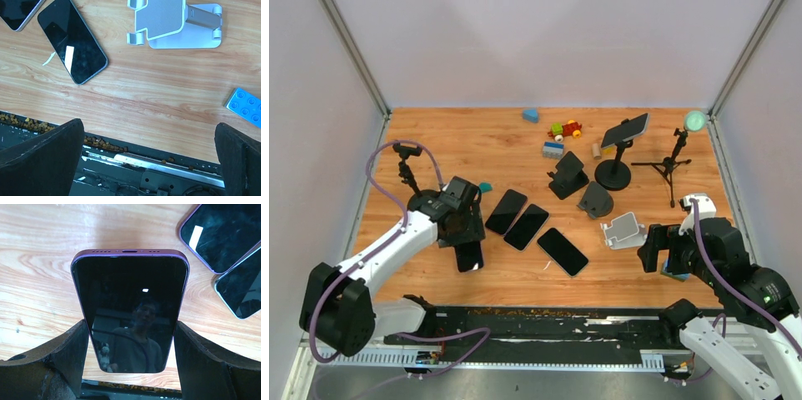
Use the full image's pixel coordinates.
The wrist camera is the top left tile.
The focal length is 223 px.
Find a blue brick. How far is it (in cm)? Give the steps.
Position in the image: (252, 109)
Opposite edges: (246, 120), (259, 99)
Apparent span = √((259 - 246)² + (120 - 99)²) = 25 px
True span ≈ 3.2 cm
Distance from the camera = focal length · true span / apparent span = 223 · 3.2 / 25 = 28.5 cm
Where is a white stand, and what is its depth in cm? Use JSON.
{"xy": [173, 13], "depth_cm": 26.0}
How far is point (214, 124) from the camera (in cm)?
34.0
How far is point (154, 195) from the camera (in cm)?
35.4
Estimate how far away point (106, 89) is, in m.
0.371
